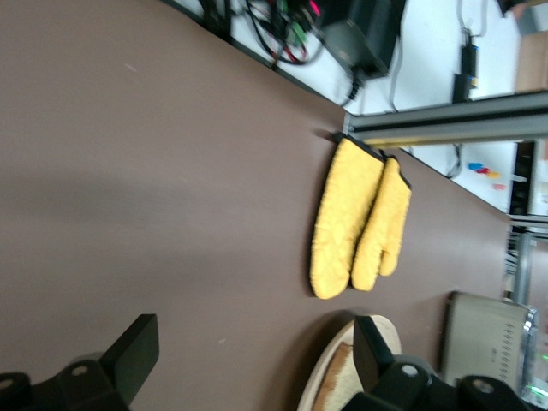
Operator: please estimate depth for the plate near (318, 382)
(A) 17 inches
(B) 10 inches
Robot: A
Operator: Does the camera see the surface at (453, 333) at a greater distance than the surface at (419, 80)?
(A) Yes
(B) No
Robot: A
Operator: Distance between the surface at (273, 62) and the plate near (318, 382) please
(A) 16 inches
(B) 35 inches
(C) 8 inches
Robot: A
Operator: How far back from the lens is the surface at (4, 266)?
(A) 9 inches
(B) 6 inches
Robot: A
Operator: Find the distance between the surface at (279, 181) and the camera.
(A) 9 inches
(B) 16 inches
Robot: B
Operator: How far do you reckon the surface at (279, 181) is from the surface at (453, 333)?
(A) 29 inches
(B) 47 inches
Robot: A
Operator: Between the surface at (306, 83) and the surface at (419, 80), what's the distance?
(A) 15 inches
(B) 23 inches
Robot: A
